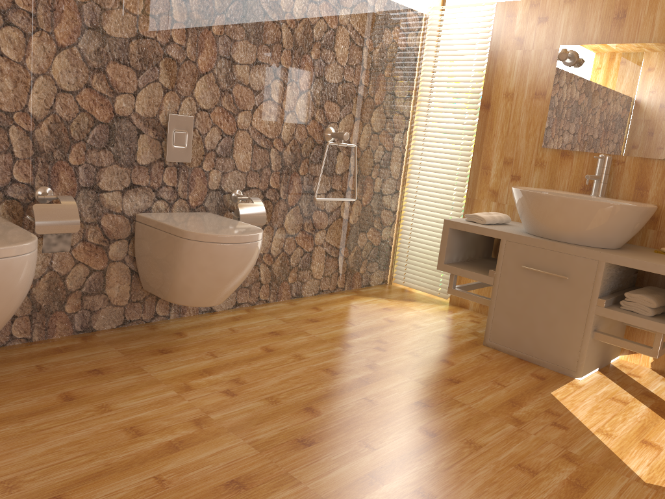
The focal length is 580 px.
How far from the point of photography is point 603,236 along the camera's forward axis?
8.16 feet

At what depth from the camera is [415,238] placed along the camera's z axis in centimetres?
369

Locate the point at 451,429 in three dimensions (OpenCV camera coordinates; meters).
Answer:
(0.40, 0.61, 1.94)

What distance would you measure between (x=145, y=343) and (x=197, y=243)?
0.54 metres

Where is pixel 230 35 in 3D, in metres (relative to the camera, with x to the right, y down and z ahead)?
(-0.45, -0.95, 2.56)

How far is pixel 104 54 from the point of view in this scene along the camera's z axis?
2.19 metres

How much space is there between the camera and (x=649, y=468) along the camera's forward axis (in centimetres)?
183

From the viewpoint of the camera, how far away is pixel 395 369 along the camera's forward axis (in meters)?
2.40

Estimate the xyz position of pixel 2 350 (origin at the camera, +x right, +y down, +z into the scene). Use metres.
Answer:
(-1.23, 0.38, 2.15)

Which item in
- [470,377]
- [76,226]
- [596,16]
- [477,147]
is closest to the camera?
[76,226]

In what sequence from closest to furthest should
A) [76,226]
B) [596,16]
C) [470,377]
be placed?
[76,226] → [470,377] → [596,16]

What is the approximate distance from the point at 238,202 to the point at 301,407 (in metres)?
1.16

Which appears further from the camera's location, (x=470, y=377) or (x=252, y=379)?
(x=470, y=377)

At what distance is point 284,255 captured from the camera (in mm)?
3077

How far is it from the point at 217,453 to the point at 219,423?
0.56ft

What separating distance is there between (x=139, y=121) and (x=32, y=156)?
1.44 feet

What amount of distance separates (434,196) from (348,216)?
0.58 m

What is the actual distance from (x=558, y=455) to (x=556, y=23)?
2.20 metres

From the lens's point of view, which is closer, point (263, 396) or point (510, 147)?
point (263, 396)

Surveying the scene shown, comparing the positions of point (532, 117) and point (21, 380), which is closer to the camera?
point (21, 380)

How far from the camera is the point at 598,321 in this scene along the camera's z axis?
8.24ft

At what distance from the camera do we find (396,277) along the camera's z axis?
381 cm

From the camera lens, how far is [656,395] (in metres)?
2.44
